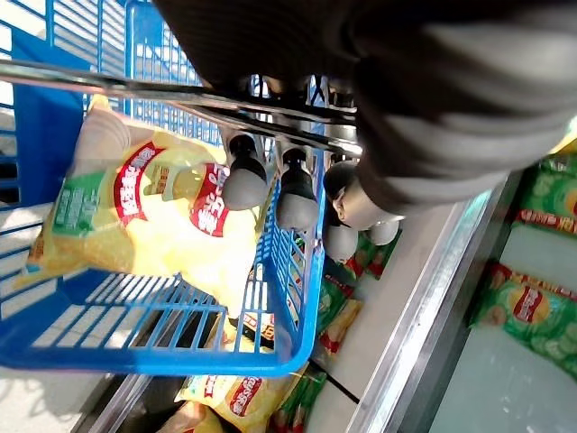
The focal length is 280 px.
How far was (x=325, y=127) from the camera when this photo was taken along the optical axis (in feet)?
0.38

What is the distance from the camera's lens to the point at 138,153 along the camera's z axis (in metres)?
0.20

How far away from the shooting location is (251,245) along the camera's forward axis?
23.3 cm

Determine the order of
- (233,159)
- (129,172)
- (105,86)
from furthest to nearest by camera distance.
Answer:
1. (129,172)
2. (233,159)
3. (105,86)

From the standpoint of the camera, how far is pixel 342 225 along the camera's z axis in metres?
0.12

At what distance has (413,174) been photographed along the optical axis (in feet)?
0.21

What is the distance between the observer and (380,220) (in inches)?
3.96

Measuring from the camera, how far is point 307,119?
107 millimetres

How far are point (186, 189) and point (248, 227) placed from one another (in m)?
0.05

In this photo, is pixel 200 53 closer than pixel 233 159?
Yes

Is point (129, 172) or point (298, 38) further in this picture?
point (129, 172)

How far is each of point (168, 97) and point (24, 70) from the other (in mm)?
41

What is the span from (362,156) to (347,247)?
0.06m

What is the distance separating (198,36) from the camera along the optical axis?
74mm

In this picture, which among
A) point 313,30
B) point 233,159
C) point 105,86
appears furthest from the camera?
point 233,159

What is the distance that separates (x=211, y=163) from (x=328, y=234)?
12.4 cm

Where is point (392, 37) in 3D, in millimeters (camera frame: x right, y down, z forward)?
(17, -33, 48)

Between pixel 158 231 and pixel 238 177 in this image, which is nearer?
pixel 238 177

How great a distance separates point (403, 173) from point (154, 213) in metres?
0.18

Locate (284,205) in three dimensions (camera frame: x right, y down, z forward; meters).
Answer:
(-0.004, -0.011, 0.113)

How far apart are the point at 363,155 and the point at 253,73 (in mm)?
44

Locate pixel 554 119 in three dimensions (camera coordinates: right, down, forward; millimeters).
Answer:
(45, -20, 48)

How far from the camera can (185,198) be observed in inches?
7.96
